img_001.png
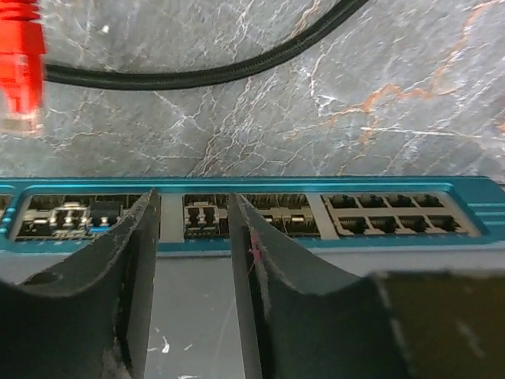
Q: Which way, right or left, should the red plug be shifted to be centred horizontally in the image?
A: right
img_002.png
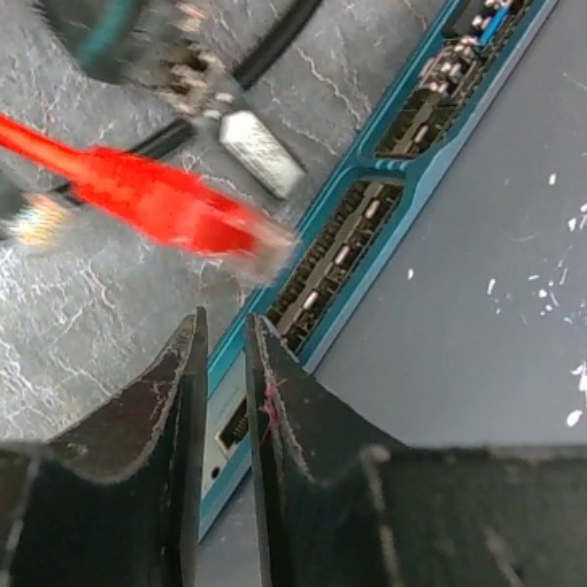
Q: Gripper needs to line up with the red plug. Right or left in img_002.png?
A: left
